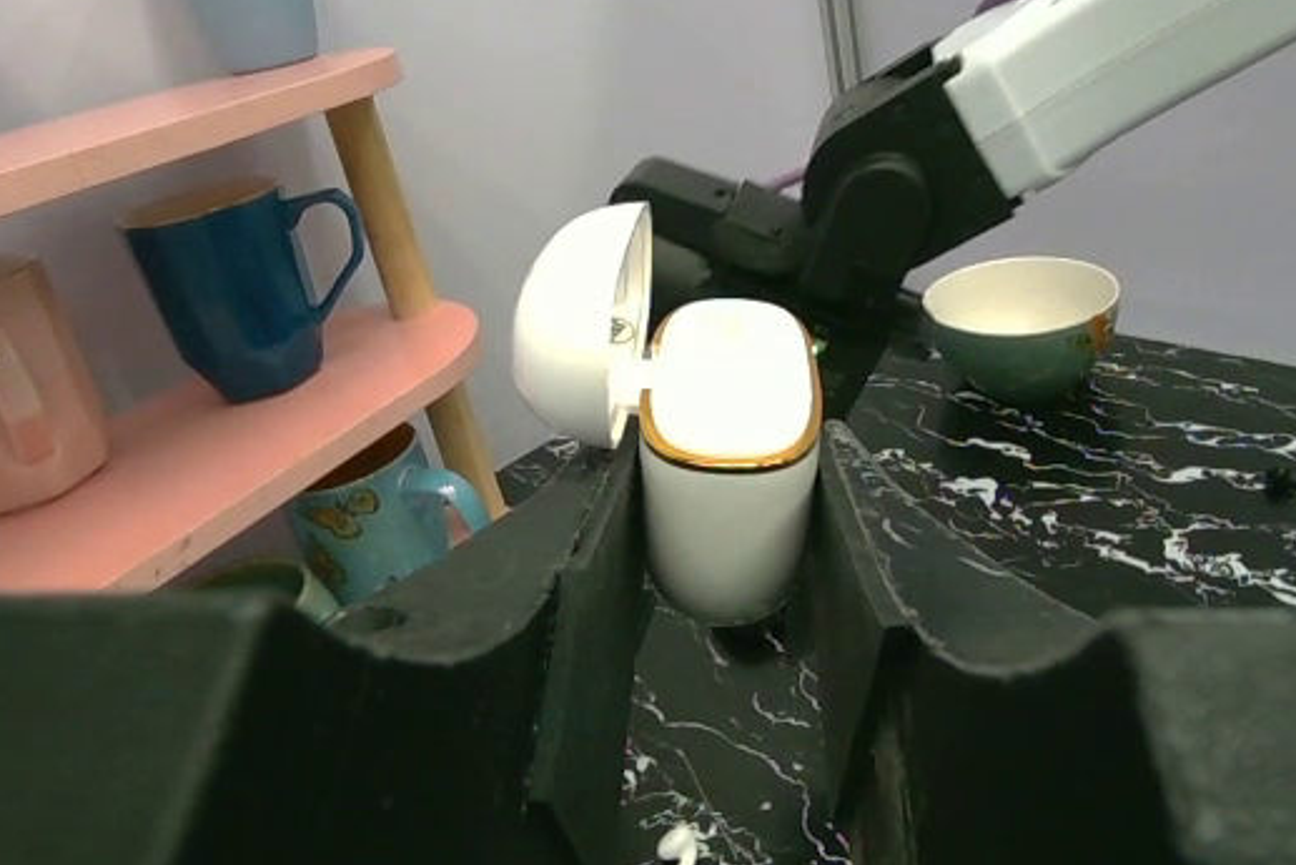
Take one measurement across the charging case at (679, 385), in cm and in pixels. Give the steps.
Real size ≈ 5.4 cm
Edges: (568, 227), (798, 552)
Size in the image = √((798 - 568)² + (552 - 227)²) = 398 px
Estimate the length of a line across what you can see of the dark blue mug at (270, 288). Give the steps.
Real size ≈ 11.4 cm
Edges: (224, 184), (308, 375)
Size in the image = √((308 - 224)² + (375 - 184)²) = 209 px
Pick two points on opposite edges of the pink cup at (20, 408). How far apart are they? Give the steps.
Real size ≈ 12.0 cm
Edges: (20, 256), (20, 507)
Size in the image = 507 - 256 = 251 px
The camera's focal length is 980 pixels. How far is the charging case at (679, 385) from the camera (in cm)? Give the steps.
Distance = focal length × real size / size in the image = 980 × 5.4 / 398 = 13.3 cm
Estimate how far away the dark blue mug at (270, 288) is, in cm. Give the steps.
Distance = focal length × real size / size in the image = 980 × 11.4 / 209 = 53.5 cm
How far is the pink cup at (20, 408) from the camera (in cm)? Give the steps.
Distance = focal length × real size / size in the image = 980 × 12.0 / 251 = 46.9 cm
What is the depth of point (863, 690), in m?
0.078
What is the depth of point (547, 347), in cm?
11.9
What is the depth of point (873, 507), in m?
0.105
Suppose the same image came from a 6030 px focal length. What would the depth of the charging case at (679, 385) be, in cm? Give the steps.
Distance = focal length × real size / size in the image = 6030 × 5.4 / 398 = 81.8 cm
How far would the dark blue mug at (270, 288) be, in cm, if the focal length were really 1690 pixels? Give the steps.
Distance = focal length × real size / size in the image = 1690 × 11.4 / 209 = 92.2 cm
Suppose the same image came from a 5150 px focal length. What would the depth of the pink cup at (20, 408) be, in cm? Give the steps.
Distance = focal length × real size / size in the image = 5150 × 12.0 / 251 = 246.2 cm
